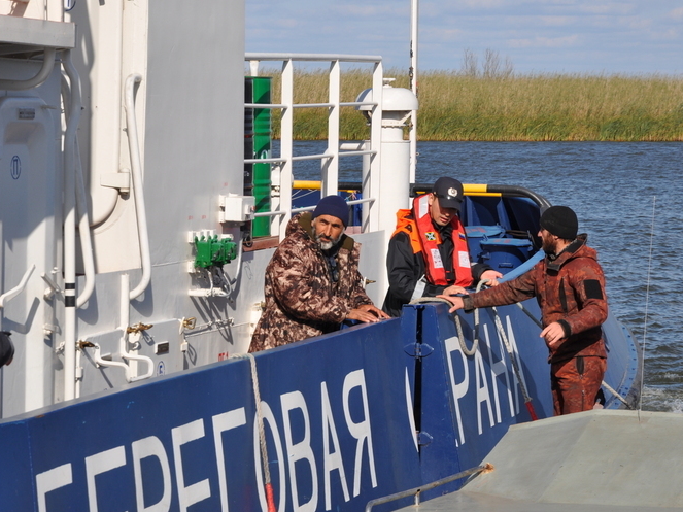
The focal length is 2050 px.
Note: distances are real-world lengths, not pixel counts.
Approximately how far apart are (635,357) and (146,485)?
13.7 m

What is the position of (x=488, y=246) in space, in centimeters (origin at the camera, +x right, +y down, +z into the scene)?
(144, -9, 1997)

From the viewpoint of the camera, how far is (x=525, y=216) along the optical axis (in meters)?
21.2

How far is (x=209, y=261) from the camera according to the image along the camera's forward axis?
36.8 feet

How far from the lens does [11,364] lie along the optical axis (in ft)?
29.0

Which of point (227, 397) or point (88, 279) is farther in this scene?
point (88, 279)

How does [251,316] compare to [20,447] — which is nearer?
[20,447]

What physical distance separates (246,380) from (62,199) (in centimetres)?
179

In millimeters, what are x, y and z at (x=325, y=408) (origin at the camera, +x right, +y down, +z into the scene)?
(-73, 674, 9045)

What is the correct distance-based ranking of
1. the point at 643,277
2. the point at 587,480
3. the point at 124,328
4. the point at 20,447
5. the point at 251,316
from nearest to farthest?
the point at 20,447 < the point at 587,480 < the point at 124,328 < the point at 251,316 < the point at 643,277

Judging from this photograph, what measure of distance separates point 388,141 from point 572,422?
6.85 meters

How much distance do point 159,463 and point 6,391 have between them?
79.6 inches

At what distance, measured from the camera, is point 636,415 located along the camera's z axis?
29.6ft

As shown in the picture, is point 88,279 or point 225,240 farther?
point 225,240

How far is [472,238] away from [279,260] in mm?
9677

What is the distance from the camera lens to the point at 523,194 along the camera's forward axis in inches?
786

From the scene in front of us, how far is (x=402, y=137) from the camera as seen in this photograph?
16.1m

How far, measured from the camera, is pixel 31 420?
596cm

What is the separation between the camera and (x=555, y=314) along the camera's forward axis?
1148 cm

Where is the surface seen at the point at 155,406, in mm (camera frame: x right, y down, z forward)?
(-640, 517, 7034)

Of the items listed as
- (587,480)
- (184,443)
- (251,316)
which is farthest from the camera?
(251,316)

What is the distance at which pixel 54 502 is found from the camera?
608 cm

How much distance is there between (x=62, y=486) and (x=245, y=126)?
7.00 m
